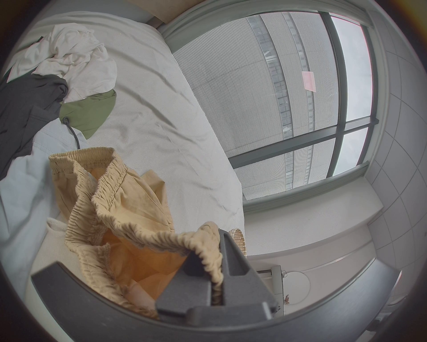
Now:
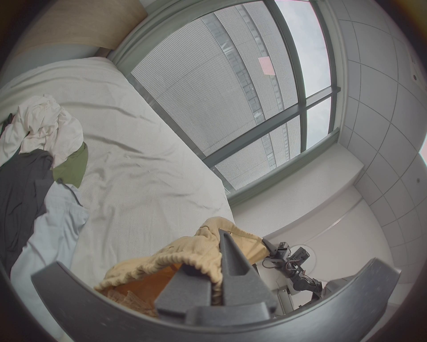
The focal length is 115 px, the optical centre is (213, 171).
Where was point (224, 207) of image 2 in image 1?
[239, 213]
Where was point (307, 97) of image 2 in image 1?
[346, 121]
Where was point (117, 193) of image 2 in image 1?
[135, 162]
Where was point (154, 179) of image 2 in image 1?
[182, 160]
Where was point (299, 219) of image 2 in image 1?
[307, 246]
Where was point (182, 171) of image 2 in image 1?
[210, 162]
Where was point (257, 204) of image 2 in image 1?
[269, 219]
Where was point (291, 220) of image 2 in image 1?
[299, 245]
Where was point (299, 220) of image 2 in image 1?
[306, 247]
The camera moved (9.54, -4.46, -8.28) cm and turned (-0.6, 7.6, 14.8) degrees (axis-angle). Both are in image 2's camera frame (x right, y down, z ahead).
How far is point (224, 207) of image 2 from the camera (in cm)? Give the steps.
Match in image 1: (239, 213)
Lens distortion: small
With the camera's turn undone = (239, 213) rotated by (0.6, -7.6, -14.8) degrees = (233, 205)
Shift in x = 233 − 224 = 9 px, too small to triangulate
Depth ≈ 122.1 cm
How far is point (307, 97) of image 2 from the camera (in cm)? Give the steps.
Match in image 1: (346, 121)
Lens distortion: too large to triangulate
Depth ≈ 123.9 cm
